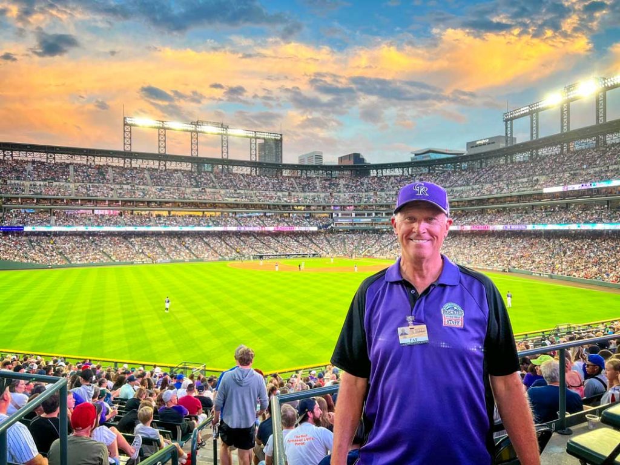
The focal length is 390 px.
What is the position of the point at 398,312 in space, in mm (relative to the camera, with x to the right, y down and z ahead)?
(602, 548, 2635)

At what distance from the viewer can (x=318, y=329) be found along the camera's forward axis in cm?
2398

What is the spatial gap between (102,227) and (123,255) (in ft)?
32.0

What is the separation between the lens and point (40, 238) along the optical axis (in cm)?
6475

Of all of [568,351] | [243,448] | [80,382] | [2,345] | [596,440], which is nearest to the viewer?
[596,440]

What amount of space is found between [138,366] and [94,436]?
43.0ft

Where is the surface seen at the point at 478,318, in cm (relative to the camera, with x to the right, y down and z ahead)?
(112, 57, 257)

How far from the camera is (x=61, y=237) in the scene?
66.6 meters

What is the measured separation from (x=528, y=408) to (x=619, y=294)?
138 ft

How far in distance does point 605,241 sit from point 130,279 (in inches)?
2320

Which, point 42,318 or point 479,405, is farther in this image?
point 42,318

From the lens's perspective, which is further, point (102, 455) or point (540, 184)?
point (540, 184)

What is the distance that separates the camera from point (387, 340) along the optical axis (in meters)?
2.56

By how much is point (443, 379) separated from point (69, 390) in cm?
1000

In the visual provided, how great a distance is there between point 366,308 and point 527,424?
1252 millimetres

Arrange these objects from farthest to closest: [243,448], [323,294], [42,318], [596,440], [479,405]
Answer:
[323,294] → [42,318] → [243,448] → [596,440] → [479,405]

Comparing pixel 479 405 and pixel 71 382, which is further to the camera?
pixel 71 382

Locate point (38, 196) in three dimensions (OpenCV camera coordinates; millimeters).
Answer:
(-48682, -6458, 69125)

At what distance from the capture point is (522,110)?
7806 cm

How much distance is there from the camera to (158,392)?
10.5 meters

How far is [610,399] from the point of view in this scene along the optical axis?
19.4ft

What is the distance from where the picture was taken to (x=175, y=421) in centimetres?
812

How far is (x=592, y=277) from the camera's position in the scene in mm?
42062
